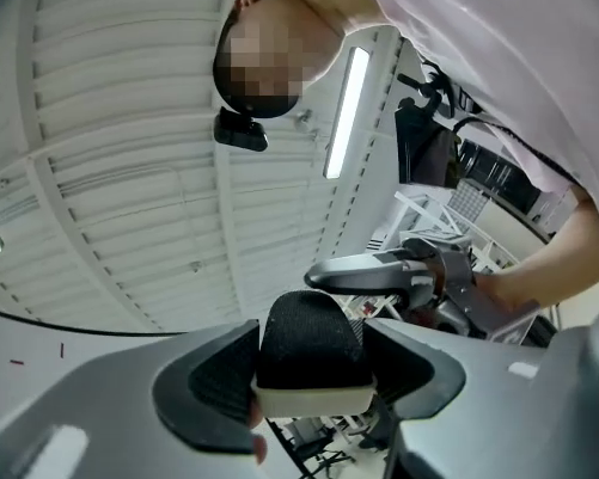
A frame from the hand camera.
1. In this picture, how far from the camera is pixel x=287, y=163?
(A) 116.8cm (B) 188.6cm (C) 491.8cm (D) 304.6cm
(B)
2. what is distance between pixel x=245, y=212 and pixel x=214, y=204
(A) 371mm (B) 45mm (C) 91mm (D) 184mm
(A)
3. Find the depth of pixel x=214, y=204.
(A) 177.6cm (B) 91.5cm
(A)
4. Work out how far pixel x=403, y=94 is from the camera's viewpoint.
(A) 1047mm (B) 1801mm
(B)
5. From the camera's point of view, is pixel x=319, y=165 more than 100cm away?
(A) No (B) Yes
(B)
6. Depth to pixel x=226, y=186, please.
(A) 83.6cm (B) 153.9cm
(B)
